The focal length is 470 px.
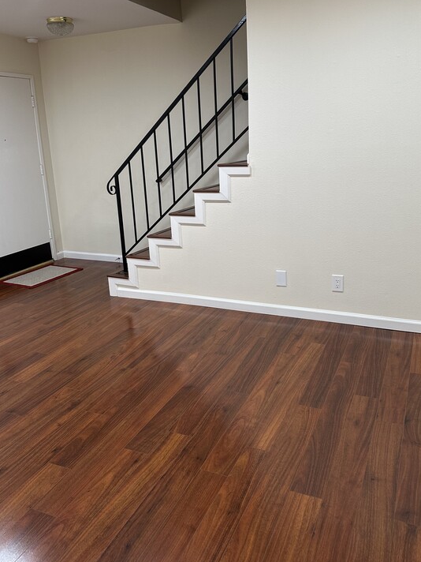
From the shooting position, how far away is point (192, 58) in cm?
458

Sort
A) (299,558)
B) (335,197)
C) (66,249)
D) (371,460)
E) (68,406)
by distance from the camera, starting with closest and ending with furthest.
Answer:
1. (299,558)
2. (371,460)
3. (68,406)
4. (335,197)
5. (66,249)

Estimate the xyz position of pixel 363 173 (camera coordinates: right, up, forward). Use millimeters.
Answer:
(1059, 748, 3221)

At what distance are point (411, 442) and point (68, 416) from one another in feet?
5.69

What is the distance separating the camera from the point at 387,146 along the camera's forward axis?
311 cm

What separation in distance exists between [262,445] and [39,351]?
1.89m

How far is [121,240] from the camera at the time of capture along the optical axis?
443cm

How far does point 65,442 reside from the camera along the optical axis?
2369 mm

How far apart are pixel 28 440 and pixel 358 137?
2.73 meters

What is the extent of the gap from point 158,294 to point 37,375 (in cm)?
142

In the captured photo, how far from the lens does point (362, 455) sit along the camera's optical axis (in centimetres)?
216

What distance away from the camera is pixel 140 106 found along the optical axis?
4.98 m

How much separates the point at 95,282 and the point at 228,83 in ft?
7.86

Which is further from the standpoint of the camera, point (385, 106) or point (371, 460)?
point (385, 106)

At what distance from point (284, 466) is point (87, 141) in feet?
14.5

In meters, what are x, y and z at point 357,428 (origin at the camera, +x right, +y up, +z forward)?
(0.72, -0.72, 2.34)

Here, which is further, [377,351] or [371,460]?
[377,351]

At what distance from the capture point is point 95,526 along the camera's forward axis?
186cm

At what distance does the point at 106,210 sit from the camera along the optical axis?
554 cm

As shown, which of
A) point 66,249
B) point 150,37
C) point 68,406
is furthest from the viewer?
point 66,249

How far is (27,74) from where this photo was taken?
5.19 m

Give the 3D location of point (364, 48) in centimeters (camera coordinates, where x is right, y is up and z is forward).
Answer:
(102, 153, 302)
